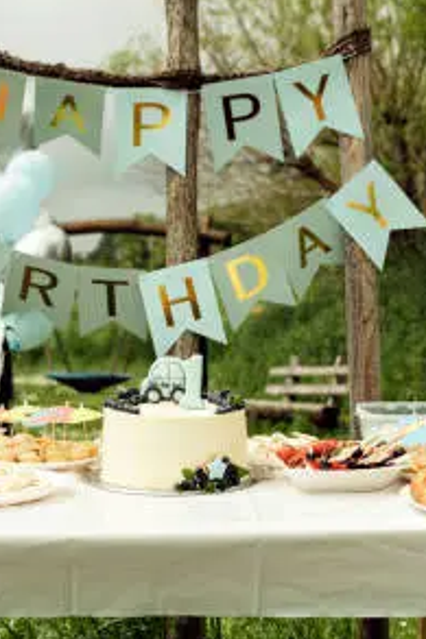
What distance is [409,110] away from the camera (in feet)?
40.8

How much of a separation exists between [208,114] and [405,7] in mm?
9235

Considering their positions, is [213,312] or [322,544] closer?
[322,544]

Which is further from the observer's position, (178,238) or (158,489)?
(178,238)

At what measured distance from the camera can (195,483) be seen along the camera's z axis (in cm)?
242

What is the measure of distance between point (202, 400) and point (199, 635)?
943 mm

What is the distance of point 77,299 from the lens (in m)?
3.42

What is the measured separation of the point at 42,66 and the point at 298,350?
27.3ft

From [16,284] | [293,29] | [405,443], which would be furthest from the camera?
[293,29]

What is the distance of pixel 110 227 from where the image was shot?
28.5 ft

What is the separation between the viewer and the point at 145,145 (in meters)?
3.44

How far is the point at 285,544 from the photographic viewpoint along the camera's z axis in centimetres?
209

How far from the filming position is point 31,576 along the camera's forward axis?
2056 millimetres

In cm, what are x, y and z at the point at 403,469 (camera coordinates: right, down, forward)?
(48, 38, 261)

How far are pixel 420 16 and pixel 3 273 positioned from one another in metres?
9.45

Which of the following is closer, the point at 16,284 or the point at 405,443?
the point at 405,443

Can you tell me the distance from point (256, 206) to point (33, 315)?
828cm

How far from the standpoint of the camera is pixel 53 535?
2.06m

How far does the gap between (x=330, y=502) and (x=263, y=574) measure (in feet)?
1.15

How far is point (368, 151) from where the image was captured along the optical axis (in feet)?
11.4

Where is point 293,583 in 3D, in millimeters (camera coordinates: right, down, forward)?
(168, 547, 2105)

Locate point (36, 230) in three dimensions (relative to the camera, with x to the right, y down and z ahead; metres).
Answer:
(-1.29, -0.65, 7.53)

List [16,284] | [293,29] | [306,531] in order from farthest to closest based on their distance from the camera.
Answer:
1. [293,29]
2. [16,284]
3. [306,531]
